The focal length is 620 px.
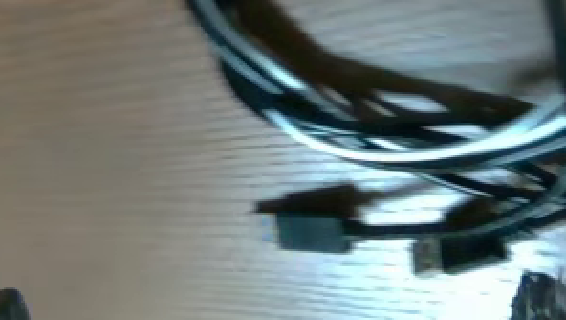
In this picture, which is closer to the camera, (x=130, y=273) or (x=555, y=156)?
(x=555, y=156)

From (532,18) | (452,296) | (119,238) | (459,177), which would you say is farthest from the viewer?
(119,238)

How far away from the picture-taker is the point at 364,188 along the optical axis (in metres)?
0.212

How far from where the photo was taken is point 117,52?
22.3 cm

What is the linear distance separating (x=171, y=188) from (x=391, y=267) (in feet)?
0.289

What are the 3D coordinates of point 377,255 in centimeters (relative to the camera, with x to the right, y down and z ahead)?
(3.3, 3.3, 22.2)

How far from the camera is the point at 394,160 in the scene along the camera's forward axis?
0.194 m

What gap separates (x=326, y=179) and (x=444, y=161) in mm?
43

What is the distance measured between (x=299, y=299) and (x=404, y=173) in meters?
0.072

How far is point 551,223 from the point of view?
191 mm

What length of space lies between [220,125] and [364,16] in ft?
0.216

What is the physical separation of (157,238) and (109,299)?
5.0 cm

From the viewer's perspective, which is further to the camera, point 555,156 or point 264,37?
point 264,37

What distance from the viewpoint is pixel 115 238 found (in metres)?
0.266

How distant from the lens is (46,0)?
0.732 ft

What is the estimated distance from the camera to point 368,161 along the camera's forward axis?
0.659 ft

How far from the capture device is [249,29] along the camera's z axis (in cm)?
20.0

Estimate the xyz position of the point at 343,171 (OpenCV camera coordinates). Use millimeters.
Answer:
(20, 4, 212)

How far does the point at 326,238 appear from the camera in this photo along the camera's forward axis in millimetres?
221

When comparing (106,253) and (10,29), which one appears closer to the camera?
(10,29)

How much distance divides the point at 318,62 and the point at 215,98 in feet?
0.135

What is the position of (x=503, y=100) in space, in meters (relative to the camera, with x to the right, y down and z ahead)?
(0.064, -0.017, 0.182)

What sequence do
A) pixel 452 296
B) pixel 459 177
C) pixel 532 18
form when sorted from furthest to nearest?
pixel 452 296 → pixel 459 177 → pixel 532 18
